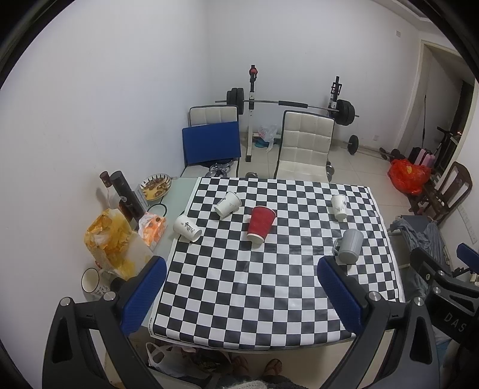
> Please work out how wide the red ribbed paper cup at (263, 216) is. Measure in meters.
0.074
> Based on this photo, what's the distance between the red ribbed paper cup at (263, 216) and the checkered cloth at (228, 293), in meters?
0.280
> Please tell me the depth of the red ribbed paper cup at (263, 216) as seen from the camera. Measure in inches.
24.5
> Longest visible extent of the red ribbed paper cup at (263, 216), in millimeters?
127
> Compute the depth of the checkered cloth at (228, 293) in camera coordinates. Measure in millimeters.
513
